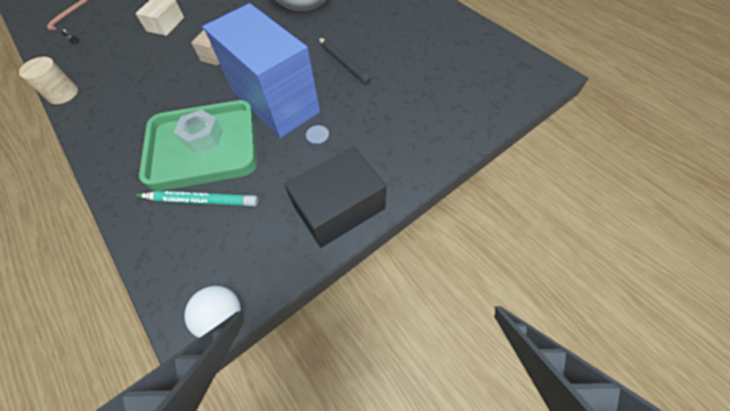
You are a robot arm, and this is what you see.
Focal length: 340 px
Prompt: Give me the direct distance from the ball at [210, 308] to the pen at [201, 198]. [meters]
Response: 0.13

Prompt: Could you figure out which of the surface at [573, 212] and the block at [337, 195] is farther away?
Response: surface at [573, 212]

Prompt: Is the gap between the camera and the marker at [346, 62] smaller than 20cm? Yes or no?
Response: No

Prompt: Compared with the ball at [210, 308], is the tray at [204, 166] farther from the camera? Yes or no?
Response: Yes

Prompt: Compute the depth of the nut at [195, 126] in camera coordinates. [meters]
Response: 0.38

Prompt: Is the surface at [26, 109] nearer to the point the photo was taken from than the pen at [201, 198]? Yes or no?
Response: No

